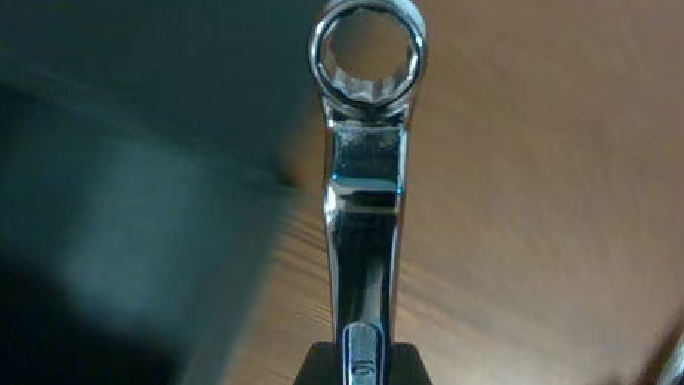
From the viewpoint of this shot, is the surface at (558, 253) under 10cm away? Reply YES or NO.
NO
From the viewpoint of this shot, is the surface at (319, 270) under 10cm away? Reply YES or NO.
NO
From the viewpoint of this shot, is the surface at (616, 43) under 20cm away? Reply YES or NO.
NO
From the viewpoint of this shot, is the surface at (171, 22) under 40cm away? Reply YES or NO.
YES
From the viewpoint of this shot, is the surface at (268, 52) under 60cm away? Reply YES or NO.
YES
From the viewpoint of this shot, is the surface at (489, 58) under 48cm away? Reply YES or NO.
YES
